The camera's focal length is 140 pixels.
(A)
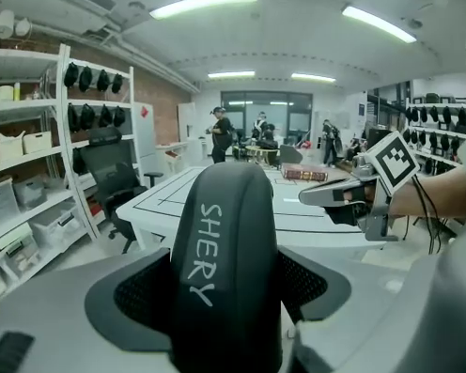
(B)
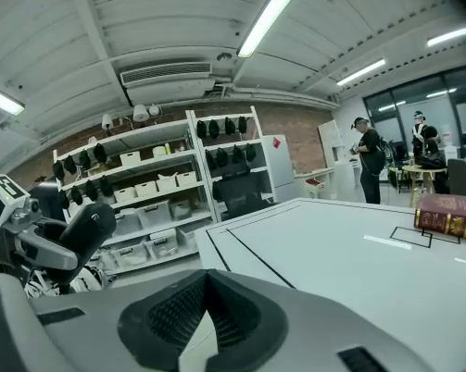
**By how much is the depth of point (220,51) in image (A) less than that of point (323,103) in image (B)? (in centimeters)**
115

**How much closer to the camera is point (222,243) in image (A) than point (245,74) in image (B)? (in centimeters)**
238

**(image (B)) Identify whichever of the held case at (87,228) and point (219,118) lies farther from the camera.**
point (219,118)

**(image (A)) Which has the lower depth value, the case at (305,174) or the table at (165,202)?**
table

